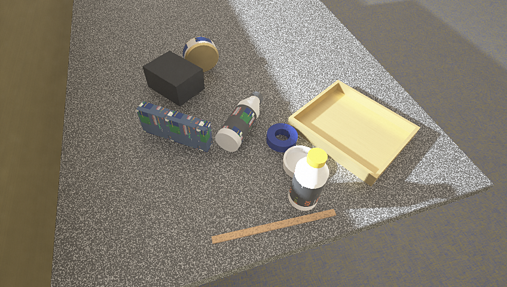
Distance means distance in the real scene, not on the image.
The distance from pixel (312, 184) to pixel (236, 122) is 0.21 m.
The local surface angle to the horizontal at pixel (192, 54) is 90 deg.
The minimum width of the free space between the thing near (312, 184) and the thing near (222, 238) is 0.01 m.
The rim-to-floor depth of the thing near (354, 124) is 0.02 m.
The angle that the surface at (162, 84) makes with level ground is 90 deg.
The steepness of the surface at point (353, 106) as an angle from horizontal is 0 deg.
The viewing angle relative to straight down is 39 deg.
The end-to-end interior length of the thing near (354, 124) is 0.20 m.
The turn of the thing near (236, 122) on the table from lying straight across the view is 66 deg.
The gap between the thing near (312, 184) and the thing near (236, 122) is 0.13 m.
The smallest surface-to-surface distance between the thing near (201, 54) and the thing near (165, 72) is 0.01 m.
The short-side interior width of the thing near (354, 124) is 0.17 m.
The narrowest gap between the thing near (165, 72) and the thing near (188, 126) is 0.07 m.
